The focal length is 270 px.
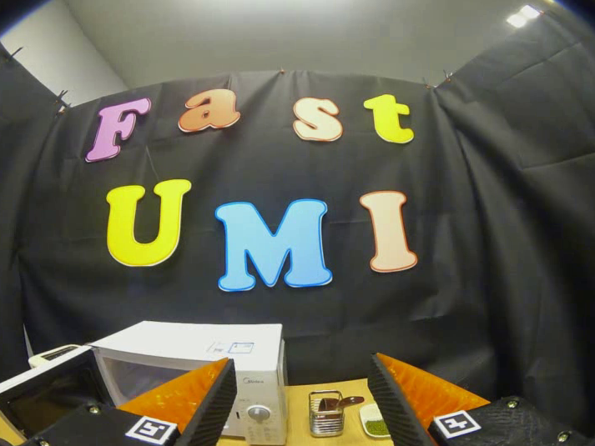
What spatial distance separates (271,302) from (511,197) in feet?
2.85

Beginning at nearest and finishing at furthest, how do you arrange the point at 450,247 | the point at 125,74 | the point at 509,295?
the point at 509,295
the point at 450,247
the point at 125,74

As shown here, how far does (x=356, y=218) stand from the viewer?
84.2 centimetres

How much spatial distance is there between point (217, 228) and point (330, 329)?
1.623 feet

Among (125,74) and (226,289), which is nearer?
(226,289)

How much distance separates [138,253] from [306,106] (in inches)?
33.18

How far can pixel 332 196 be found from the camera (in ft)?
2.81

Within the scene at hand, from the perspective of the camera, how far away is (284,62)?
2166 mm

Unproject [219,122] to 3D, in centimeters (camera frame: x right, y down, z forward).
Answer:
(-28.2, -42.0, 89.0)

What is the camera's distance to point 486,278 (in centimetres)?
72.8

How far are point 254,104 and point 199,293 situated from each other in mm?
786

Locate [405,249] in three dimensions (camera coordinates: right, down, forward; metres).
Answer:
(0.350, 0.093, 0.817)

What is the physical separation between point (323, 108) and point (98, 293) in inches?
43.74

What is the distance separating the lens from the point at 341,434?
383 mm

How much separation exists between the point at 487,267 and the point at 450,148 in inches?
20.44

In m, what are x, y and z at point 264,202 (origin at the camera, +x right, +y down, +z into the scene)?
(-0.104, -0.075, 0.835)

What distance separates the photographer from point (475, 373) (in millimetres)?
614

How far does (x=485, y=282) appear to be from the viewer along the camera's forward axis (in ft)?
2.40

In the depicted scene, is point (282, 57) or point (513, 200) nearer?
point (513, 200)

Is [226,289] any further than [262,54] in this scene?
No

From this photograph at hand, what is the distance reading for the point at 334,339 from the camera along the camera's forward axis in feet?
2.41

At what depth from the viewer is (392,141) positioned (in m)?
0.93

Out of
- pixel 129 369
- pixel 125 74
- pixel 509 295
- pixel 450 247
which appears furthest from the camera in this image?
pixel 125 74
